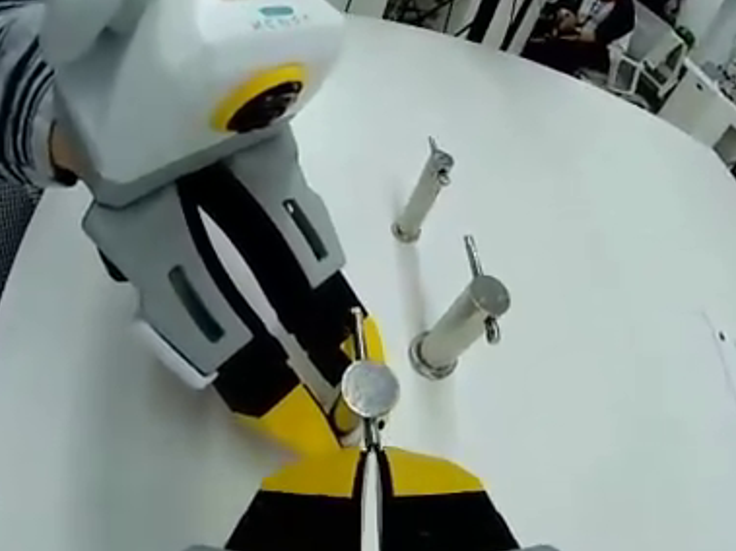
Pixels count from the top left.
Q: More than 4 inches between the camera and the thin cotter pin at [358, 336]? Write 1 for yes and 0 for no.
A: 1
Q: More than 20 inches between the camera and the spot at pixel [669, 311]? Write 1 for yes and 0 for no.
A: 0
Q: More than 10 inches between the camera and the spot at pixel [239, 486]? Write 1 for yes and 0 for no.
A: 0
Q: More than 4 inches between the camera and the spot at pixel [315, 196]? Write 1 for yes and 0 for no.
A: 1
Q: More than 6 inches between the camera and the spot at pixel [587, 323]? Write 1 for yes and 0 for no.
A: 1
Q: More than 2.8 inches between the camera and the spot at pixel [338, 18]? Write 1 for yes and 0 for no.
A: 1
